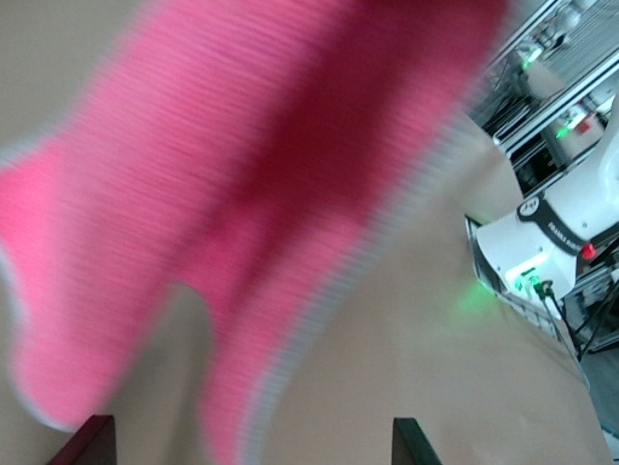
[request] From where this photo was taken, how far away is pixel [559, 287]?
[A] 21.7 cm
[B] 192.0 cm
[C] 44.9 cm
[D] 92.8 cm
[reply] D
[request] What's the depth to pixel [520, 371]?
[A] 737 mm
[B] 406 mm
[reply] A
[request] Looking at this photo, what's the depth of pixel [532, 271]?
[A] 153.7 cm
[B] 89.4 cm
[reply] B
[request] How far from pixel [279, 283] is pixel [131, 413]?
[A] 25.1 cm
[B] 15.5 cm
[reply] A
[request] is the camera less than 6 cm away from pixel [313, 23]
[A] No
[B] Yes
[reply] A
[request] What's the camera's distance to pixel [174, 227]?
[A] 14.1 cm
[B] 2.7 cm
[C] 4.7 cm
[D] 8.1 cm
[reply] A
